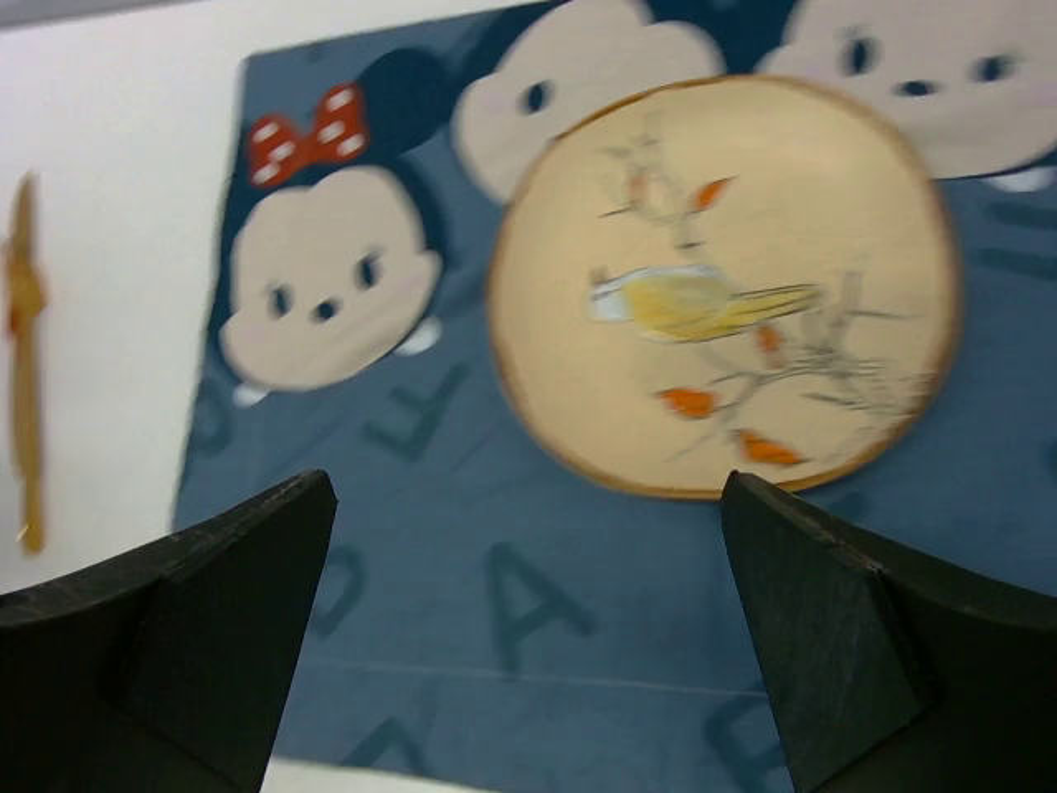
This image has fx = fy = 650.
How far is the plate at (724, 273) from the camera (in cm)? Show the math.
True size ≈ 20.1 cm
Edge pixels: (489, 310), (959, 263)
Size in pixels = √((959 - 489)² + (310 - 263)²) = 472 px
Depth = focal length × true size / size in pixels = 650 × 20.1 / 472 = 27.7 cm
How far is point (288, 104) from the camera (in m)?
0.40
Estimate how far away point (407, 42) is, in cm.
38.4
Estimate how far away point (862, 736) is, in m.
0.09
